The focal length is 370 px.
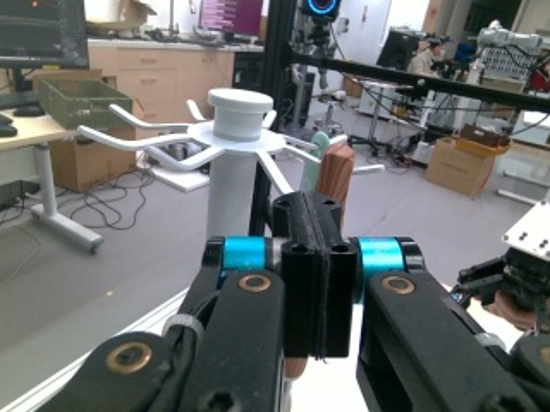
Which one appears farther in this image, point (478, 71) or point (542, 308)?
point (478, 71)

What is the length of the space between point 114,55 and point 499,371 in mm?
2980

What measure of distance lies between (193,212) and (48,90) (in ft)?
3.373

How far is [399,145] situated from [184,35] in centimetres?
227.6

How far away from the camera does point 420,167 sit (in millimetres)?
3641

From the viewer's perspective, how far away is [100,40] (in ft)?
8.181

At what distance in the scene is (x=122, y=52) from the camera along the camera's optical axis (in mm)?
2630

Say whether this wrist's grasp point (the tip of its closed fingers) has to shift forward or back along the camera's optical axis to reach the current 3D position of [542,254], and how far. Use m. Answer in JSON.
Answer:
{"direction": "forward", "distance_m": 0.323}

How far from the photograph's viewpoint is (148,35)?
2955 mm

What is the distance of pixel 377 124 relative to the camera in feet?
15.560

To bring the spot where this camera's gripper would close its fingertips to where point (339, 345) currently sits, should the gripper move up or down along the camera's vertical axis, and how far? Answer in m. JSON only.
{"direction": "down", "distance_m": 0.026}

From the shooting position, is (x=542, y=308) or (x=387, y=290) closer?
(x=387, y=290)

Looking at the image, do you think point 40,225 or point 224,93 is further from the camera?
point 40,225

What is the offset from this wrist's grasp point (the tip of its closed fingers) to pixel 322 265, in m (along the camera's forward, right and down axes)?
(-0.029, 0.004, 0.006)

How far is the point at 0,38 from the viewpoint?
143.9 centimetres

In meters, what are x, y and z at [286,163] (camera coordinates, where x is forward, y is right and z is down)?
(3.254, 0.095, -0.366)

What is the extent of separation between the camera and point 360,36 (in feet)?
15.997

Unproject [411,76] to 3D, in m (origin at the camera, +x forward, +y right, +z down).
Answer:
(1.229, 0.448, -0.426)

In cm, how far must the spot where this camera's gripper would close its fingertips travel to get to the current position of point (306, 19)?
139.3

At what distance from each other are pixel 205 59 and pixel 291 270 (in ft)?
11.581

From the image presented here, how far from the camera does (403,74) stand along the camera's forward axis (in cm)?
124.3

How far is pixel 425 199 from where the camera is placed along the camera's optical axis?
293.6 cm

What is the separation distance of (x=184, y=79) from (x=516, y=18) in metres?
4.175

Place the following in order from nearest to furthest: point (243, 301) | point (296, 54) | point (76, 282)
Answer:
point (243, 301)
point (296, 54)
point (76, 282)

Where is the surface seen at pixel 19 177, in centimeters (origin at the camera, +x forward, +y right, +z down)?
(172.8, -120.9, -13.4)

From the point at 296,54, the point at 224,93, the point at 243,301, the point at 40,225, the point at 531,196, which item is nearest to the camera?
the point at 243,301

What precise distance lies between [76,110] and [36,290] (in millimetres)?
750
